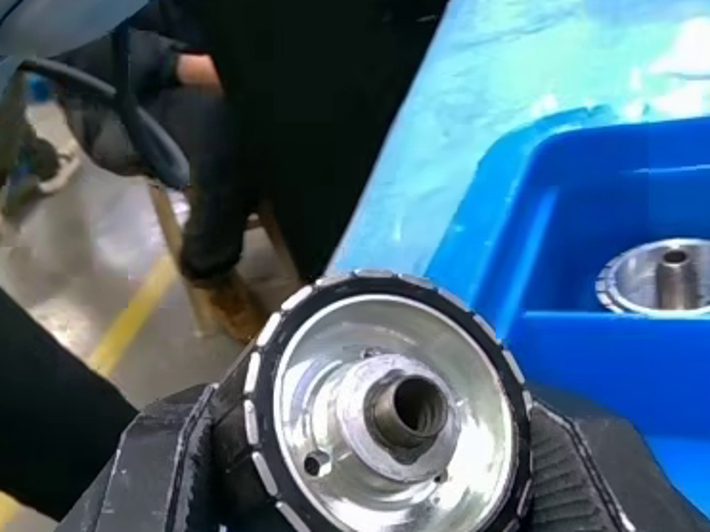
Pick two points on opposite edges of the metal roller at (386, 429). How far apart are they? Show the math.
Actual size ≈ 3.6 cm
Edges: (215, 429), (529, 429)
Apparent size = 529 − 215 = 314 px
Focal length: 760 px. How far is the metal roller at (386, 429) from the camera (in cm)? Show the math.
Depth = focal length × actual size ÷ apparent size = 760 × 3.6 ÷ 314 = 8.7 cm
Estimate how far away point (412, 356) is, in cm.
9.2
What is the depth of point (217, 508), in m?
0.087
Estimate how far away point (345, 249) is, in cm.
28.7
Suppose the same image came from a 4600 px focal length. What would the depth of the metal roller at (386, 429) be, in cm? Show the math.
Depth = focal length × actual size ÷ apparent size = 4600 × 3.6 ÷ 314 = 52.7 cm
